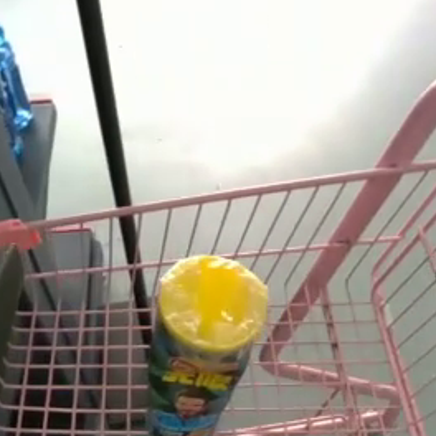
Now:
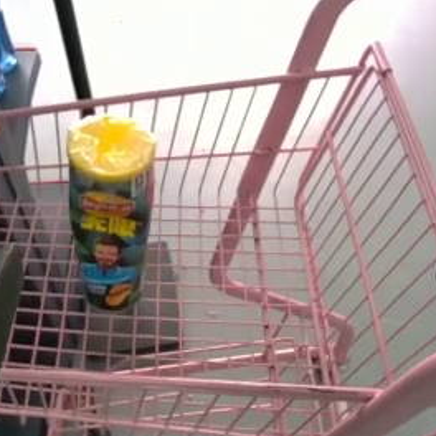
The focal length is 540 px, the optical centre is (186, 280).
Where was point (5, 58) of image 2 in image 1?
[20, 113]
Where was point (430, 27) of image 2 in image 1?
out of view
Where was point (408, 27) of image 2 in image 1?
[416, 46]
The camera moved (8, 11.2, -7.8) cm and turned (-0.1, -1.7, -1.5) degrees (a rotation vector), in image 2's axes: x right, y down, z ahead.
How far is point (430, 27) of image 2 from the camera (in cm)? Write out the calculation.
In image 1: out of view, so can't triangulate
Depth by eye ~ 189.9 cm
